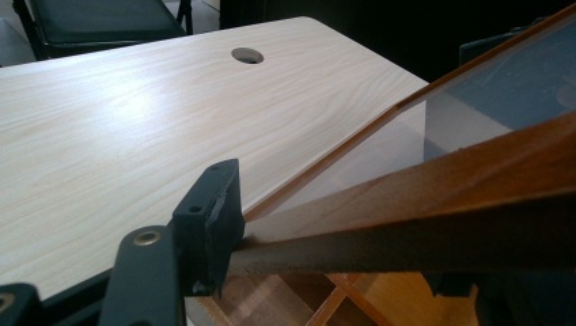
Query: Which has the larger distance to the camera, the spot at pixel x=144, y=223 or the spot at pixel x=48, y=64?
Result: the spot at pixel x=48, y=64
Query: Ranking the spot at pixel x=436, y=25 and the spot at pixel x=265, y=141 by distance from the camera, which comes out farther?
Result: the spot at pixel x=436, y=25
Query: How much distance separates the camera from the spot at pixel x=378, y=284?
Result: 232 millimetres
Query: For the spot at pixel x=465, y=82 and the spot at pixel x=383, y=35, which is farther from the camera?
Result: the spot at pixel x=383, y=35
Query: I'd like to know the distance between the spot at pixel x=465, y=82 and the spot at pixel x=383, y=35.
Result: 876 millimetres
